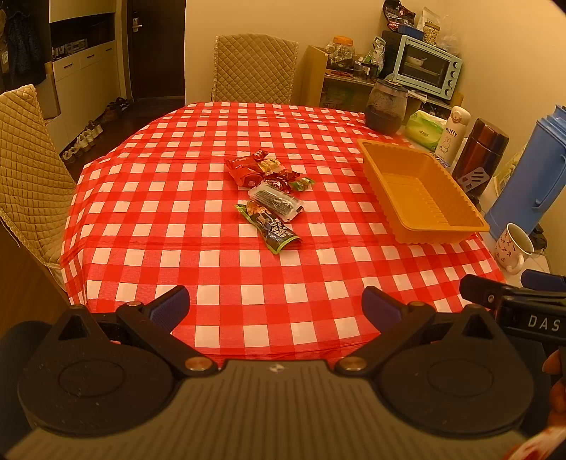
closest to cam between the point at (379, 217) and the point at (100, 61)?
the point at (379, 217)
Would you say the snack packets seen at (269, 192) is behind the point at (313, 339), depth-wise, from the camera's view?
yes
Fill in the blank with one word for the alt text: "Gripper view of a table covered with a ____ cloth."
checkered
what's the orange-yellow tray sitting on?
the table with the checkered cloth
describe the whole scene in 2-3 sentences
A black two-jaw gripper is in the foreground, facing a table with a patterned cloth, a few wrapped snacks near the middle and an empty plastic tray on the right. Quilted chairs stand at the left and far side of the table. A small oven, jars, a mug and a blue jug are along the right side, and there's a dark door in the back.
